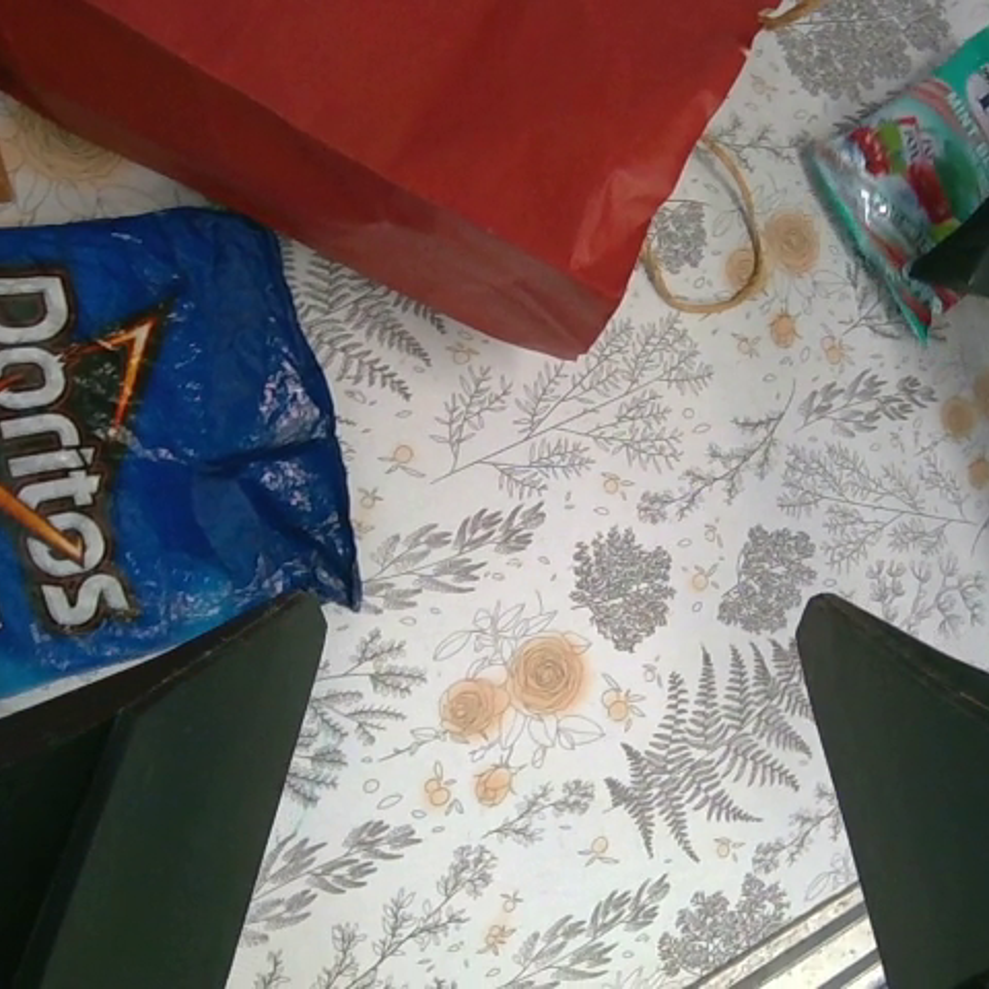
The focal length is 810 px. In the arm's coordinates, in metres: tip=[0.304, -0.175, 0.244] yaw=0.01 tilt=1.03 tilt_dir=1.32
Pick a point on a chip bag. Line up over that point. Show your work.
Chip bag: at (130, 479)
Going straight down, the gripper lands at: (364, 595)
Error right in the picture ≈ -0.091 m
Error up in the picture ≈ 0.044 m
Picture right, in the arm's axes = (cos(yaw), sin(yaw)) = (cos(0.01), sin(0.01)) = (1.000, 0.010)
Picture up, in the arm's axes = (-sin(yaw), cos(yaw)) = (-0.010, 1.000)
Move = error right · picture right + error up · picture up = -0.091 · (1.000, 0.010) + 0.044 · (-0.010, 1.000) = (-0.091, 0.043) m
Target = tip + move = (0.304, -0.175) + (-0.091, 0.043) = (0.213, -0.132) m
Length of the move = √((-0.091)² + 0.043²) = 0.101 m
Lined up already (within 0.02 m)? 0.101 ≥ 0.02, so no
